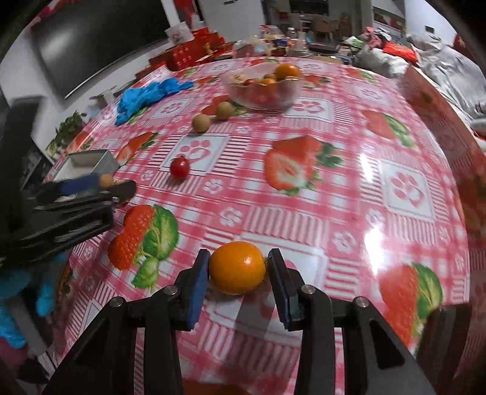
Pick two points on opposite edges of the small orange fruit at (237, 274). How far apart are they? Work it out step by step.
Physical size ≈ 3.3 cm
Edge pixels: (234, 241), (240, 295)
Apparent size = √((240 - 234)² + (295 - 241)²) = 54 px
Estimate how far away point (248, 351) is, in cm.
9.9
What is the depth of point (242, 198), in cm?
16.8
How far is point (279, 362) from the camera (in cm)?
9.1
